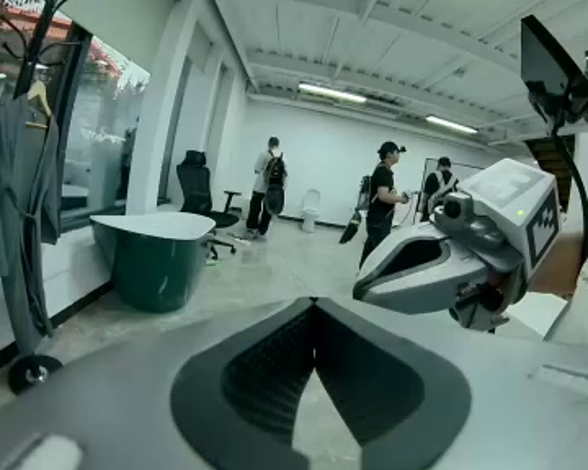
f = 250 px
In this image, the depth of point (141, 239) is roughly 1.25 m.
The camera's distance to point (379, 173) comes out to 2.32 m.
From where the picture was taken, point (389, 142) is about 2.34 m away.
The camera sees point (312, 157) at a depth of 4.53 m.
The distance from the camera to point (512, 124) is 3.35 m.
The distance of point (141, 239) from point (175, 286) is about 0.43 m.
